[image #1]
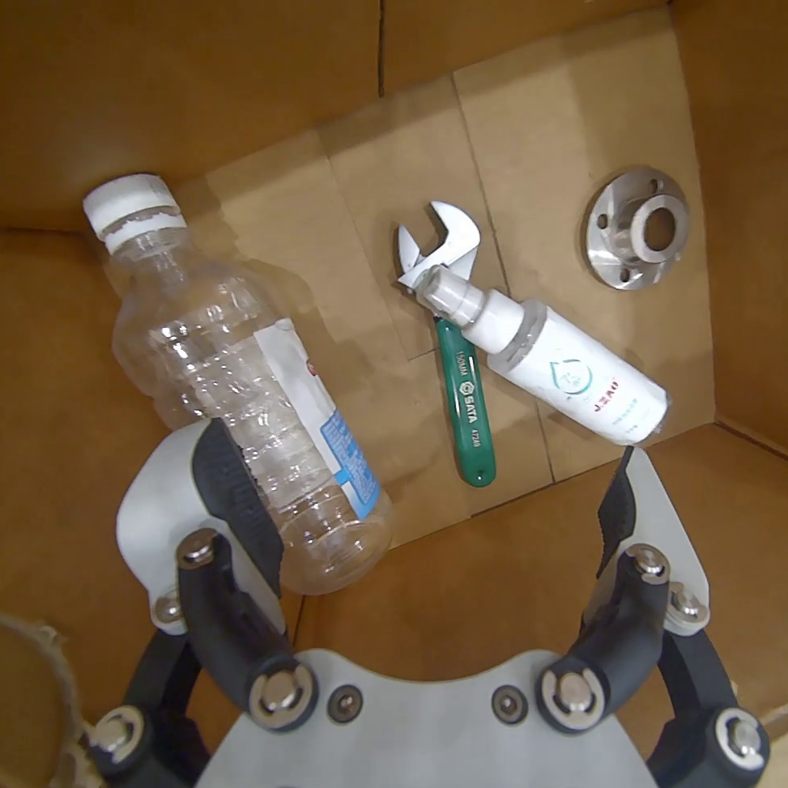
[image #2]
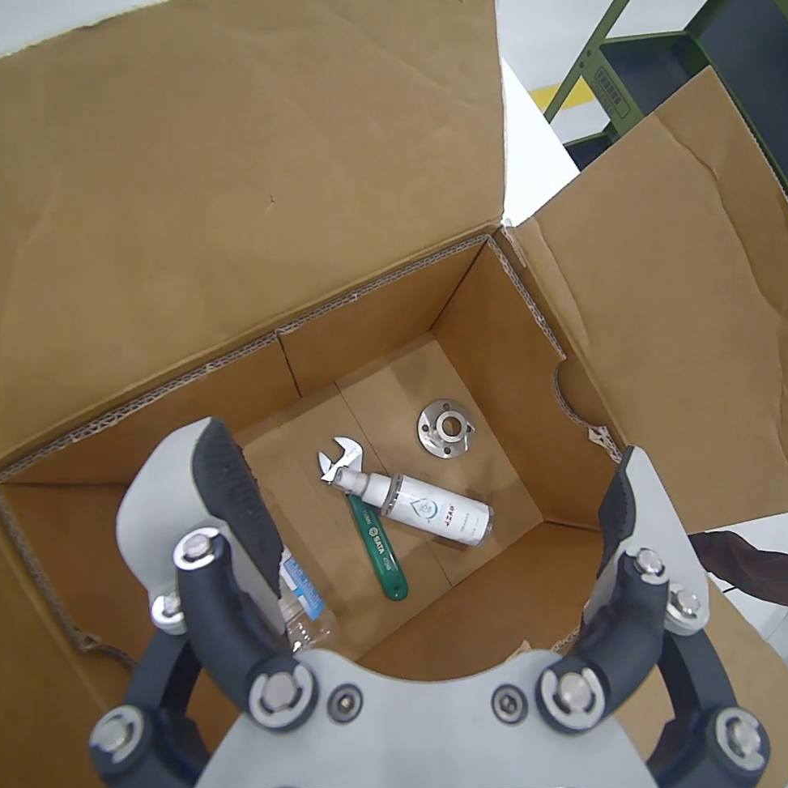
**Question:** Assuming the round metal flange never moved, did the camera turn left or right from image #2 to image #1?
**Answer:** left

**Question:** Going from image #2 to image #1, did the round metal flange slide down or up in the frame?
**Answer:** up

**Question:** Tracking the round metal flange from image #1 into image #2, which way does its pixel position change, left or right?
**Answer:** left

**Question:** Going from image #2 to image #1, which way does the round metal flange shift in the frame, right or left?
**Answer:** right

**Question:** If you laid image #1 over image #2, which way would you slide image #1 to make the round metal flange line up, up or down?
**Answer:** down

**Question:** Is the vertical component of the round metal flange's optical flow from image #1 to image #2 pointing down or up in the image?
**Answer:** down

